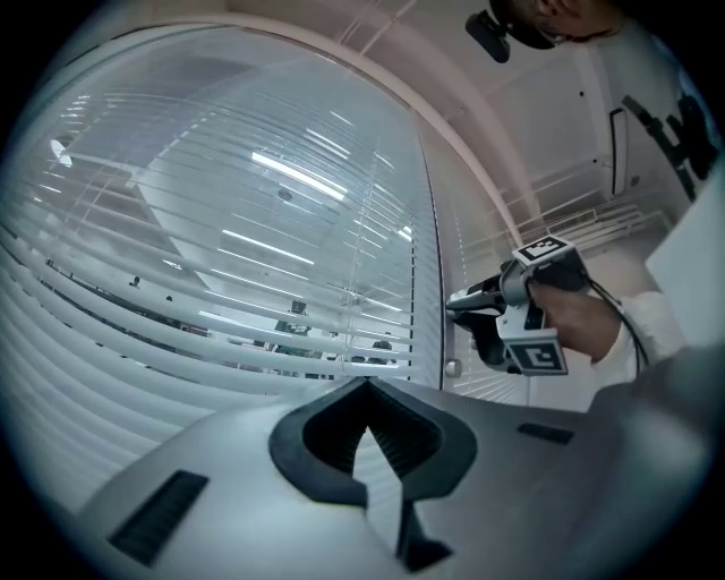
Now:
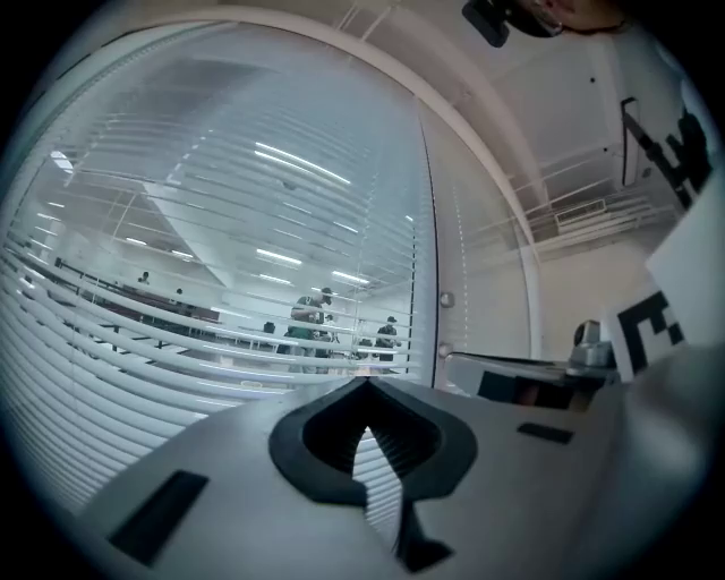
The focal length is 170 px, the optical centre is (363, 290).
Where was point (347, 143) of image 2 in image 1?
[345, 153]
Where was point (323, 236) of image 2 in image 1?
[318, 245]
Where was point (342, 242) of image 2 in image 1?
[339, 252]
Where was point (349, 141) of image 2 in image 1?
[347, 151]
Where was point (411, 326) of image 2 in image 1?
[413, 343]
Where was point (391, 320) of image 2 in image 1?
[388, 334]
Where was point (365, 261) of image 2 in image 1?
[361, 272]
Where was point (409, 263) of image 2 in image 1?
[409, 275]
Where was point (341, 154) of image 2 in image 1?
[339, 163]
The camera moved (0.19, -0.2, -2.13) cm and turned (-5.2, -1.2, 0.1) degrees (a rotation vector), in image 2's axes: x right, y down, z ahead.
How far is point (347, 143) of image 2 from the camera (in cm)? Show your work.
Match in image 1: (345, 153)
Lens distortion: too large to triangulate
Depth ≈ 30.2 cm
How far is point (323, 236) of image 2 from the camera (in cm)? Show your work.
Match in image 1: (318, 245)
Lens distortion: small
With the camera's turn undone = (318, 245) rotated by (5.2, 1.2, -0.1) degrees = (320, 228)
Parallax in y = 228 - 236 = -8 px, too small to triangulate
Depth ≈ 24.2 cm
